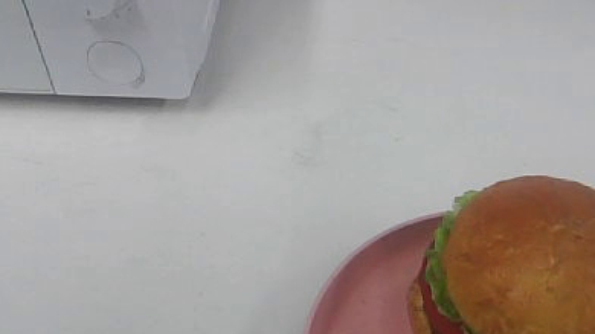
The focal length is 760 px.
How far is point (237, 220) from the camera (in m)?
0.460
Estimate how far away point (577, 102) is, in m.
0.538
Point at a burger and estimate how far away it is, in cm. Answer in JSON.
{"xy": [537, 284], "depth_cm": 31.4}
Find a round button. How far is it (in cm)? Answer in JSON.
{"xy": [113, 63], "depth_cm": 49.6}
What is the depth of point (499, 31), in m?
0.594
